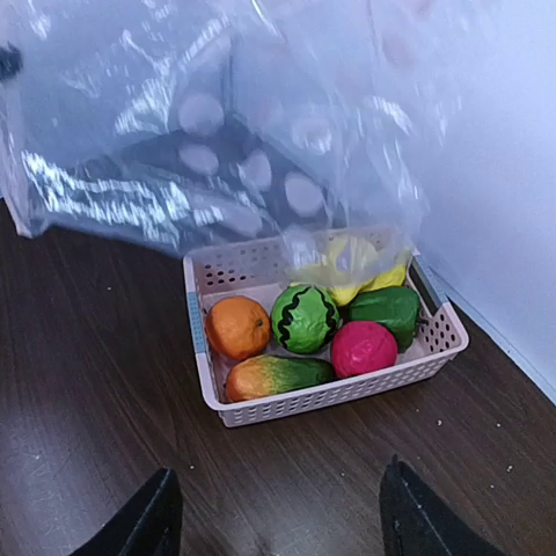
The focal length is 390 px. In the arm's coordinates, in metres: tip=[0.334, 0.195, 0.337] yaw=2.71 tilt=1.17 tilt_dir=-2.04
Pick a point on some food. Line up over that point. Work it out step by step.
Food: pixel (306, 319)
Where the gripper would land: (253, 550)
Error right in the image: about 0.051 m
Error up in the image: about 0.233 m
Image right, in the arm's axes = (cos(yaw), sin(yaw)) = (cos(2.71), sin(2.71)) = (-0.908, 0.418)
Image up, in the arm's axes = (-sin(yaw), cos(yaw)) = (-0.418, -0.908)
Move = error right * image right + error up * image up = 0.051 * (-0.908, 0.418) + 0.233 * (-0.418, -0.908) = (-0.144, -0.190) m
New position = tip + move = (0.334, 0.195) + (-0.144, -0.190) = (0.190, 0.005) m
Distance to move = sqrt((-0.144)^2 + (-0.190)^2) = 0.238 m
Lined up before moving (within 0.02 m)? 0.238 >= 0.02, so no
